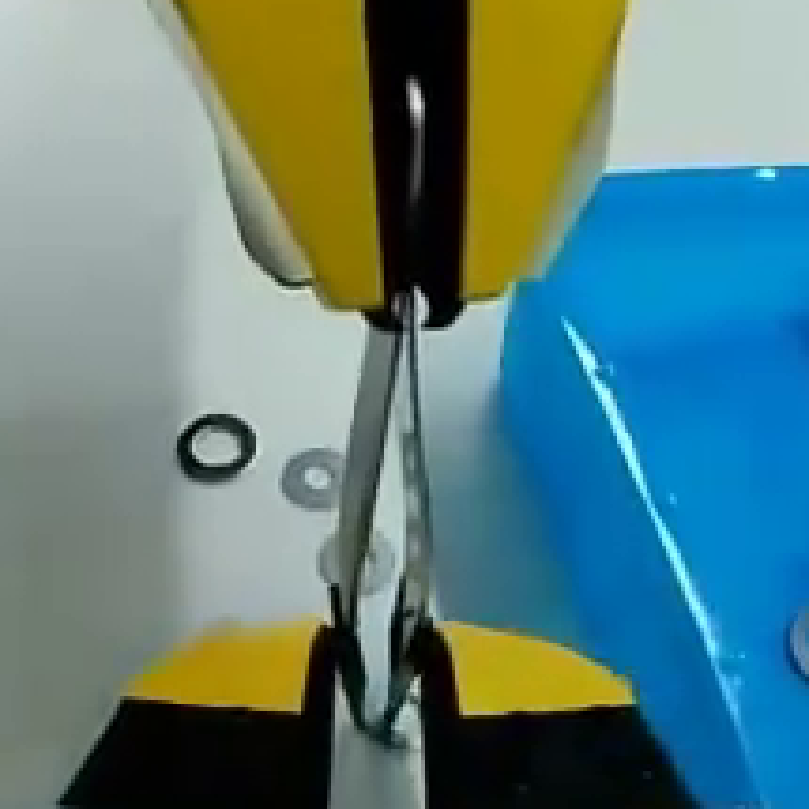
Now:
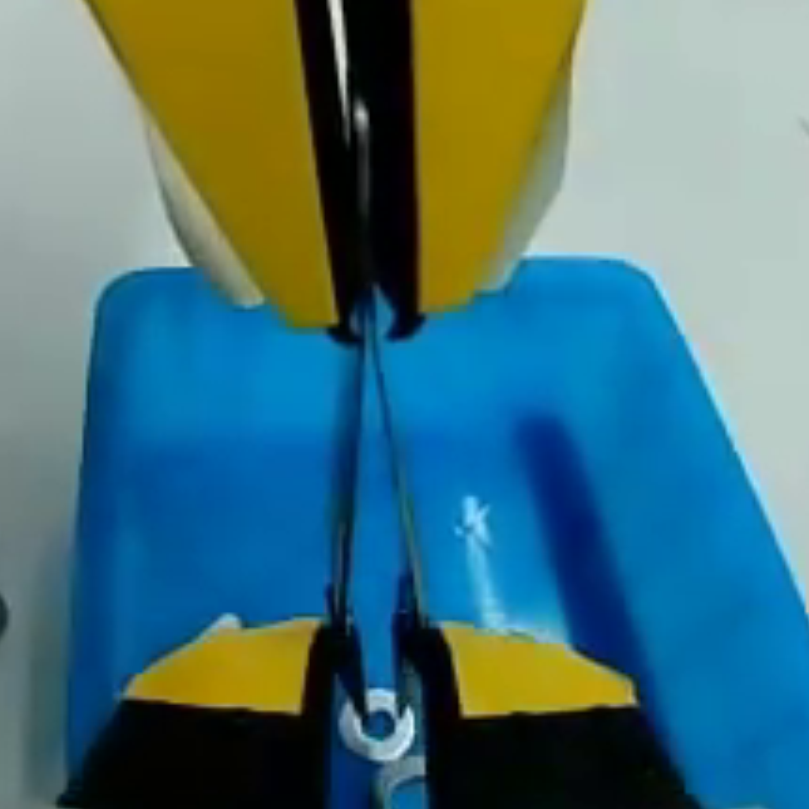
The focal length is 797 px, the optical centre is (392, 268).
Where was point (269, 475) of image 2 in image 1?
[612, 385]
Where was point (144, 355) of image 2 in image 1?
hidden
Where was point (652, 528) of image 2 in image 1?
out of view
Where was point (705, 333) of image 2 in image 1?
out of view
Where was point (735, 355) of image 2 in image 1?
out of view
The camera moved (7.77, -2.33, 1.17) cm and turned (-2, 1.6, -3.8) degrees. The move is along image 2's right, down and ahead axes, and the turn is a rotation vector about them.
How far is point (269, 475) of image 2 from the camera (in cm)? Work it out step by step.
In image 1: (612, 385)
Lens distortion: too large to triangulate
Estimated depth: about 18.4 cm
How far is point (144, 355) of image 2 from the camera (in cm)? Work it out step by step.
In image 1: hidden, so can't triangulate
Estimated depth: about 16.2 cm
